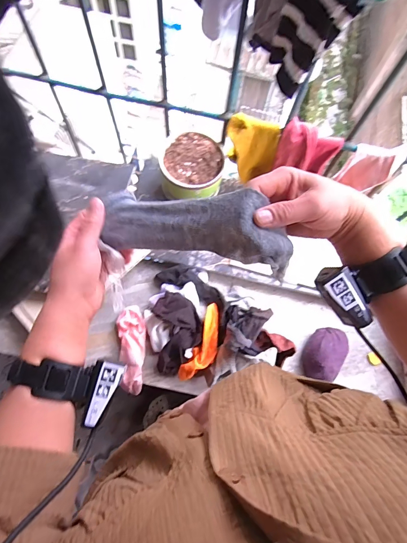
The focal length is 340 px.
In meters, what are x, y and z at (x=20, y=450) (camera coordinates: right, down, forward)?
(-0.158, 0.154, 0.289)

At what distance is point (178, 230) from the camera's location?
1.103 feet

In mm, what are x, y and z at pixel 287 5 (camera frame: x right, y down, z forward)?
(95, -301, 380)

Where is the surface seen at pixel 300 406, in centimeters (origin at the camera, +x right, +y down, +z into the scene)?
(10.2, 14.1, 35.0)

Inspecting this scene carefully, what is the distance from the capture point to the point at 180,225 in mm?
334

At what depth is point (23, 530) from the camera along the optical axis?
27.1cm

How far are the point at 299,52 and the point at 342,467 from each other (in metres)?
0.422

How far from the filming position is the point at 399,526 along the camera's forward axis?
0.567 feet

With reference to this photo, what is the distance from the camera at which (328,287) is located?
0.340m

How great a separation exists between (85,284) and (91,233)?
2.26 inches

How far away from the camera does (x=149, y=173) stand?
0.736m

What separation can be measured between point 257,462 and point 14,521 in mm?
205

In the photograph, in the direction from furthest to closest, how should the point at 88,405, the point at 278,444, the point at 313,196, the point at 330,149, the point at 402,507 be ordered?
1. the point at 330,149
2. the point at 88,405
3. the point at 313,196
4. the point at 278,444
5. the point at 402,507

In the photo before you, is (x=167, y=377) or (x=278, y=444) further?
(x=167, y=377)

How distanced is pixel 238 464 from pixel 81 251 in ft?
0.825

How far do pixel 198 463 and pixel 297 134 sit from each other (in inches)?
20.66

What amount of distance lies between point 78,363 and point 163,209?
0.597ft

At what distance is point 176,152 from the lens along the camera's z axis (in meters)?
0.657

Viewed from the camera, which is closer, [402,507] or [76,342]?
[402,507]

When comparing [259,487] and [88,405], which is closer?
[259,487]

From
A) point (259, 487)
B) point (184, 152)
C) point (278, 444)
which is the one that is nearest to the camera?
point (259, 487)

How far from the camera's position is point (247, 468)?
24.3 centimetres

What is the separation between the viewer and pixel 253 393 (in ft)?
1.077
